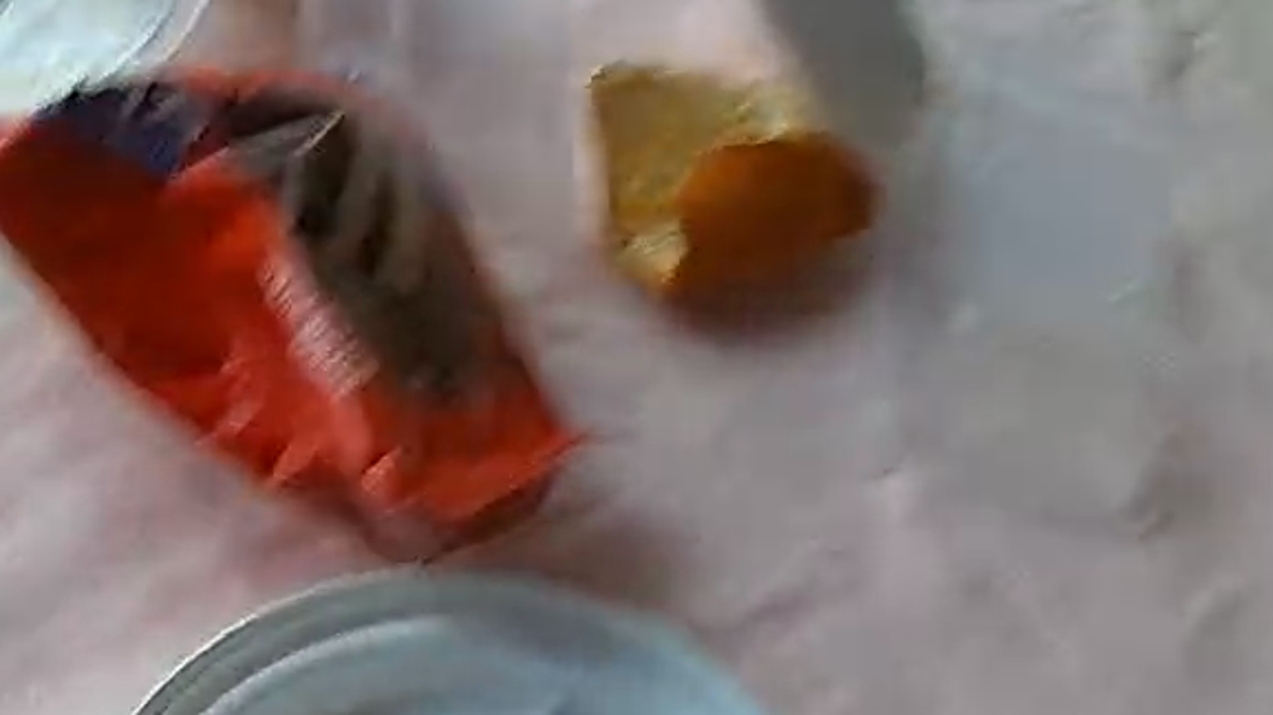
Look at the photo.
Q: In which horizontal direction must the orange snack wrapper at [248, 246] be translated to be centred in the frame?
A: right
Q: Is the orange snack wrapper broader than 7 centimetres?
A: no
